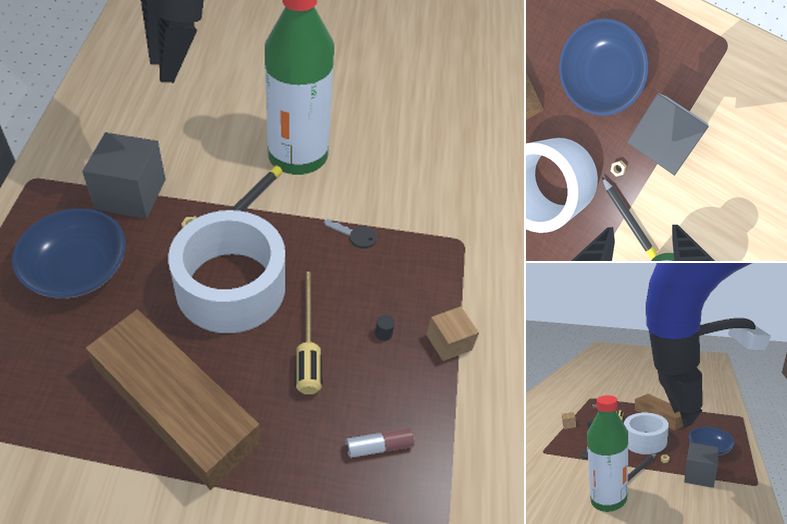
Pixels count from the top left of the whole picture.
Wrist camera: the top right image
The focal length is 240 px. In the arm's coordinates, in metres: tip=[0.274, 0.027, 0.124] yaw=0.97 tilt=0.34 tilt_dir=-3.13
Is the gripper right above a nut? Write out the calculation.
Nut: at (614, 169)
Spot straight below the gripper: (671, 174)
Offset right in the picture ≈ -0.068 m
Offset up in the picture ≈ 0.006 m
Picture right, in the arm's axes = (cos(yaw), sin(yaw)) = (cos(0.97), sin(0.97)) = (0.565, 0.825)
Picture up, in the arm's axes = (-sin(yaw), cos(yaw)) = (-0.825, 0.565)
Move = offset right × picture right + offset up × picture up = -0.068 × (0.565, 0.825) + 0.006 × (-0.825, 0.565) = (-0.043, -0.053) m
Target = tip + move = (0.274, 0.027) + (-0.043, -0.053) = (0.231, -0.026) m
Length of the move = √((-0.043)² + (-0.053)²) = 0.068 m
Lined up (within 0.02 m)? 0.068 ≥ 0.02, so no
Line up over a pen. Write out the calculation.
Pen: at (630, 219)
Spot straight below the gripper: (671, 174)
Offset right in the picture ≈ -0.050 m
Offset up in the picture ≈ -0.053 m
Picture right, in the arm's axes = (cos(yaw), sin(yaw)) = (cos(0.97), sin(0.97)) = (0.565, 0.825)
Picture up, in the arm's axes = (-sin(yaw), cos(yaw)) = (-0.825, 0.565)
Move = offset right × picture right + offset up × picture up = -0.050 × (0.565, 0.825) + (-0.053) × (-0.825, 0.565) = (0.015, -0.071) m
Target = tip + move = (0.274, 0.027) + (0.015, -0.071) = (0.289, -0.044) m
Length of the move = √(0.015² + (-0.071)²) = 0.073 m
Lined up before moving (within 0.02 m)? 0.073 ≥ 0.02, so no
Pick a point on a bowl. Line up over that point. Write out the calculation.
Bowl: at (603, 67)
Spot straight below the gripper: (671, 174)
Offset right in the picture ≈ -0.076 m
Offset up in the picture ≈ 0.127 m
Picture right, in the arm's axes = (cos(yaw), sin(yaw)) = (cos(0.97), sin(0.97)) = (0.565, 0.825)
Picture up, in the arm's axes = (-sin(yaw), cos(yaw)) = (-0.825, 0.565)
Move = offset right × picture right + offset up × picture up = -0.076 × (0.565, 0.825) + 0.127 × (-0.825, 0.565) = (-0.148, 0.009) m
Target = tip + move = (0.274, 0.027) + (-0.148, 0.009) = (0.126, 0.036) m
Length of the move = √((-0.148)² + 0.009²) = 0.148 m
Lined up before moving (within 0.02 m)? 0.148 ≥ 0.02, so no
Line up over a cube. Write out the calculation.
Cube: at (667, 133)
Spot straight below the gripper: (671, 174)
Offset right in the picture ≈ 0.006 m
Offset up in the picture ≈ 0.054 m
Picture right, in the arm's axes = (cos(yaw), sin(yaw)) = (cos(0.97), sin(0.97)) = (0.565, 0.825)
Picture up, in the arm's axes = (-sin(yaw), cos(yaw)) = (-0.825, 0.565)
Move = offset right × picture right + offset up × picture up = 0.006 × (0.565, 0.825) + 0.054 × (-0.825, 0.565) = (-0.041, 0.035) m
Target = tip + move = (0.274, 0.027) + (-0.041, 0.035) = (0.233, 0.062) m
Length of the move = √((-0.041)² + 0.035²) = 0.054 m
Lined up before moving (within 0.02 m)? 0.054 ≥ 0.02, so no
